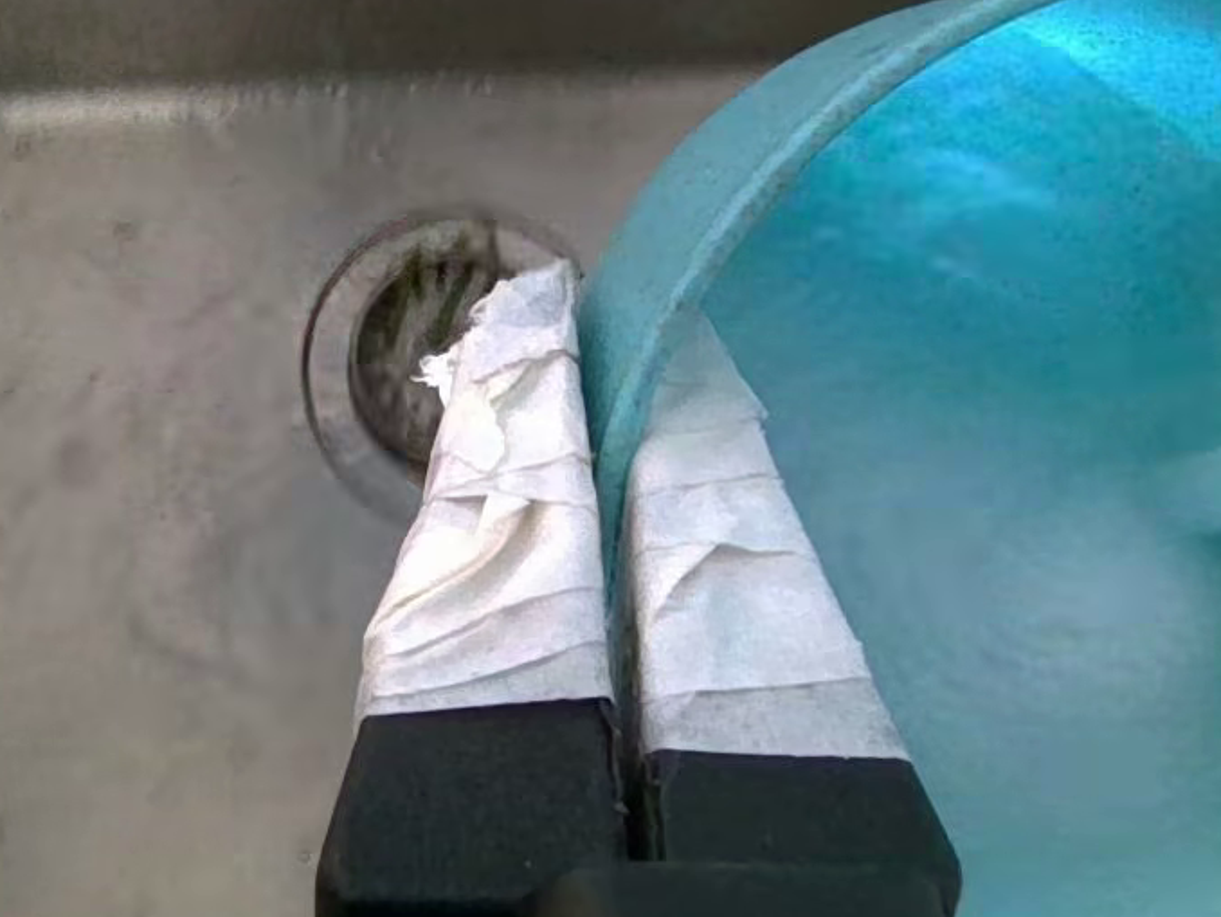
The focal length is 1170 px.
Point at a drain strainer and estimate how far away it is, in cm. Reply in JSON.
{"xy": [404, 289], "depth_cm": 41.6}
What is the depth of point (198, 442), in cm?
39.7
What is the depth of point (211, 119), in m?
0.406
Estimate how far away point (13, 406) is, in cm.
38.6
